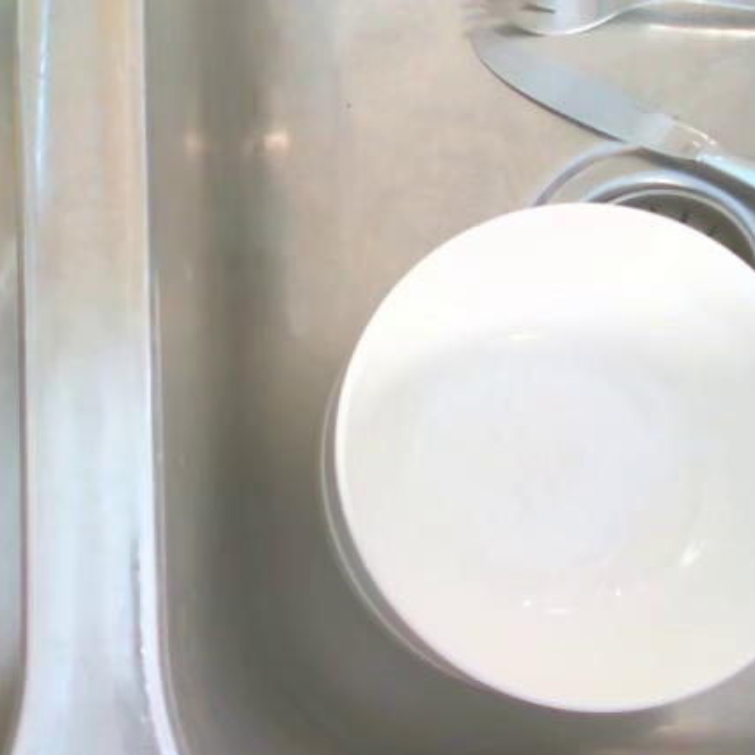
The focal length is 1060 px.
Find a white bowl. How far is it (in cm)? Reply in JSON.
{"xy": [573, 452], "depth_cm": 34.1}
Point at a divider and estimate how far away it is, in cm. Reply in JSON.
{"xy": [85, 443], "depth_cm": 22.7}
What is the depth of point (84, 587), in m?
0.22
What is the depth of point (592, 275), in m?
0.33
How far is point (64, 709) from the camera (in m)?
0.22
